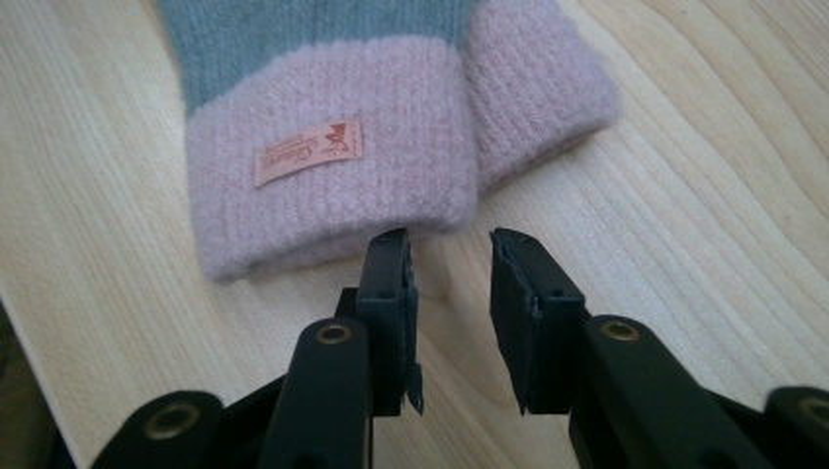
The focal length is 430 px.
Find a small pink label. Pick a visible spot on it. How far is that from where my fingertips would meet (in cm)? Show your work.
Where the fingertips would meet: pixel (447, 267), depth: about 11.2 cm
Small pink label: pixel (329, 141), depth: about 10.8 cm
Ahead = object depth - fingertip depth = 10.8 - 11.2 = -0.4 cm
Right of the fingertips: about -3.0 cm
Down from the fingertips: about -3.2 cm
Straight-line distance = sqrt(ahead^2 + right^2 + down^2) = sqrt((-0.4)^2 + (-3.0)^2 + (-3.2)^2) = 4.4 cm
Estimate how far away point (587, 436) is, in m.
0.068
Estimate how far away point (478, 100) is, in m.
0.119
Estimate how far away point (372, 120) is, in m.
0.108
